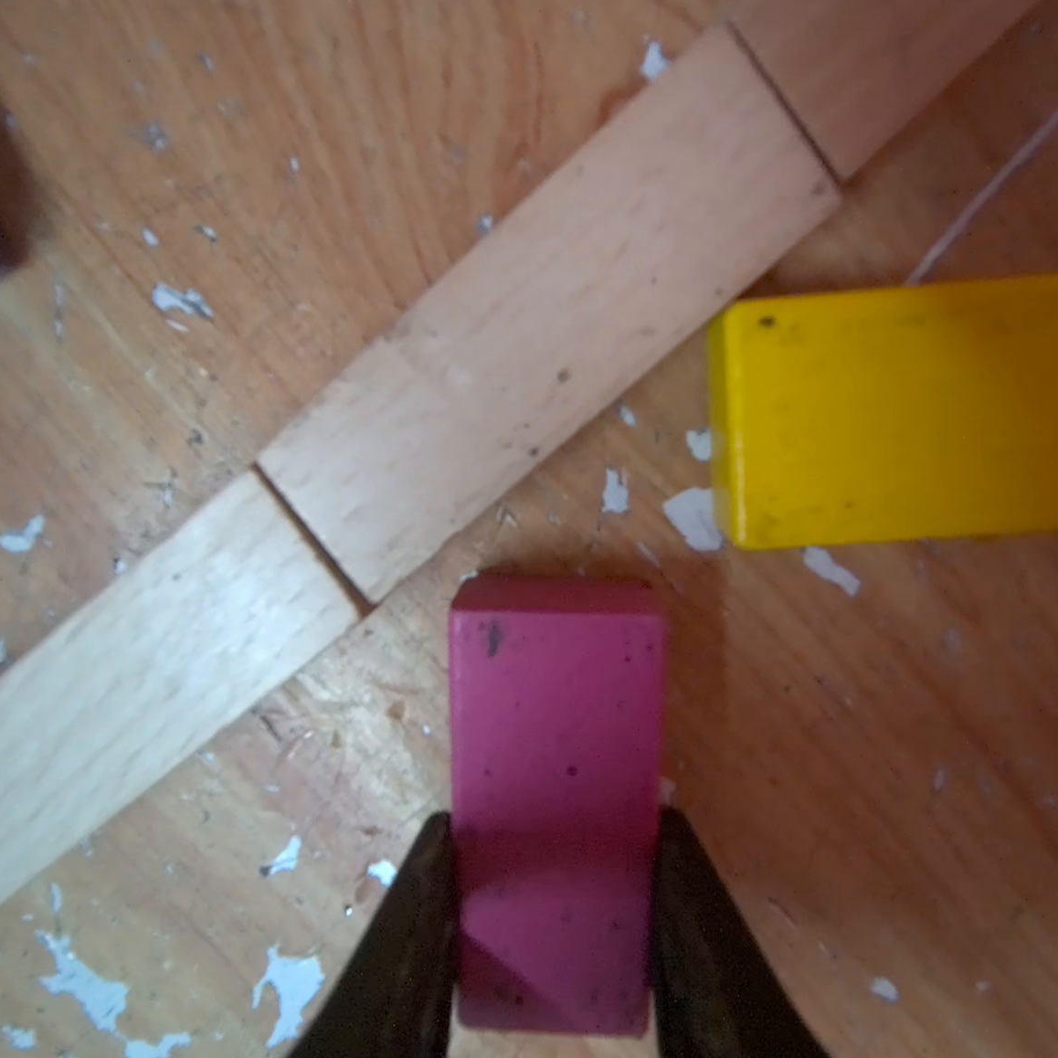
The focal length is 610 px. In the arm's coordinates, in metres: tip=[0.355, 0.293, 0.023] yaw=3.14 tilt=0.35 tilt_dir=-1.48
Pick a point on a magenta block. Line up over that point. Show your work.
Magenta block: at (557, 722)
Where the gripper would land: (560, 846)
Error right in the picture ≈ 0.000 m
Error up in the picture ≈ 0.024 m
Picture right, in the arm's axes = (cos(yaw), sin(yaw)) = (cos(3.14), sin(3.14)) = (-1.000, 0.002)
Picture up, in the arm's axes = (-sin(yaw), cos(yaw)) = (-0.002, -1.000)
Move = error right · picture right + error up · picture up = 0.000 · (-1.000, 0.002) + 0.024 · (-0.002, -1.000) = (0.000, -0.024) m
Target = tip + move = (0.355, 0.293) + (0.000, -0.024) = (0.355, 0.269) m
Distance to move = √(0.000² + (-0.024)²) = 0.024 m
Lined up to begin with (within 0.02 m)? 0.024 ≥ 0.02, so no
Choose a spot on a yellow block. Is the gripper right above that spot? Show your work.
Yellow block: at (970, 398)
Where the gripper would land: (560, 846)
Error right in the picture ≈ 0.052 m
Error up in the picture ≈ 0.063 m
Picture right, in the arm's axes = (cos(yaw), sin(yaw)) = (cos(3.14), sin(3.14)) = (-1.000, 0.002)
Picture up, in the arm's axes = (-sin(yaw), cos(yaw)) = (-0.002, -1.000)
Move = error right · picture right + error up · picture up = 0.052 · (-1.000, 0.002) + 0.063 · (-0.002, -1.000) = (-0.052, -0.063) m
Target = tip + move = (0.355, 0.293) + (-0.052, -0.063) = (0.303, 0.230) m
Distance to move = √((-0.052)² + (-0.063)²) = 0.082 m
Lined up (within 0.02 m)? 0.082 ≥ 0.02, so no
